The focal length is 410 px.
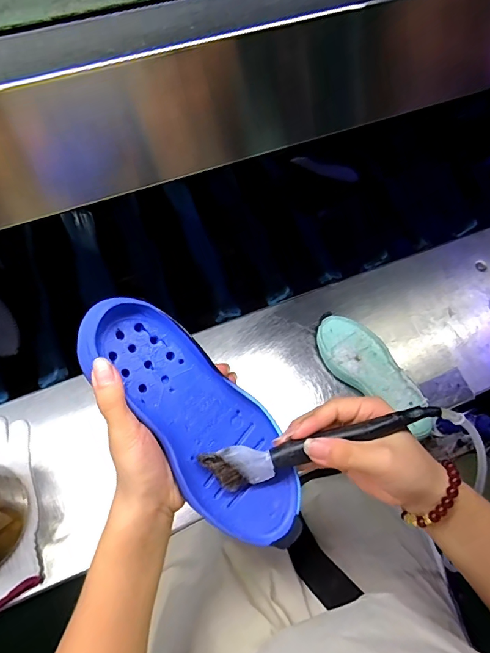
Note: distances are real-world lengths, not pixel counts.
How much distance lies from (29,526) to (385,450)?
0.429m

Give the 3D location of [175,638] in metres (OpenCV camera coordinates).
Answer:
(-0.068, 0.302, 0.398)

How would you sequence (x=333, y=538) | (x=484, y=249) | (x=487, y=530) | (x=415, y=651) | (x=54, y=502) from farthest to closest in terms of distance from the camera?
(x=484, y=249) > (x=54, y=502) > (x=333, y=538) > (x=487, y=530) > (x=415, y=651)

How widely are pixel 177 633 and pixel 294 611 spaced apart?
12.8 cm

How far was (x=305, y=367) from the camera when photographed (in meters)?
0.593

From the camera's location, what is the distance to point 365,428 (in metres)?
0.296

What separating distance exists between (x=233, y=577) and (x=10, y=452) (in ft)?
1.075

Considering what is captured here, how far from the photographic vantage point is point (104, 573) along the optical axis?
0.893 feet

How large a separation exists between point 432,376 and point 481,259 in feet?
0.803

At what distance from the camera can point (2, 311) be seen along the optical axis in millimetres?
621

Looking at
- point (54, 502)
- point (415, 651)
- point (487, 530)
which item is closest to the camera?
point (415, 651)

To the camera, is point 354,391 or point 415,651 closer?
point 415,651

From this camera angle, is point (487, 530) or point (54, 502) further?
point (54, 502)

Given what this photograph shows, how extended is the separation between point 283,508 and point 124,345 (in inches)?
6.77

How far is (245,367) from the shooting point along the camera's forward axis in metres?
0.591

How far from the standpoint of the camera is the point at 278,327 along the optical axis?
0.612 metres

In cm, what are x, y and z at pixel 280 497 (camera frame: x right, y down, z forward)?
(2.7, 13.1, 31.6)

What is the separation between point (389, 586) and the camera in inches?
15.82

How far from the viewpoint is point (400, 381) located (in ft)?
1.806

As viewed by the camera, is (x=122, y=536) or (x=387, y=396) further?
(x=387, y=396)

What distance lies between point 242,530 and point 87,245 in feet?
1.875

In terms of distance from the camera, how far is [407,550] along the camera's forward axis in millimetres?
454

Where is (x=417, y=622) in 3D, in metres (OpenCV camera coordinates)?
(0.113, 0.194, 0.270)
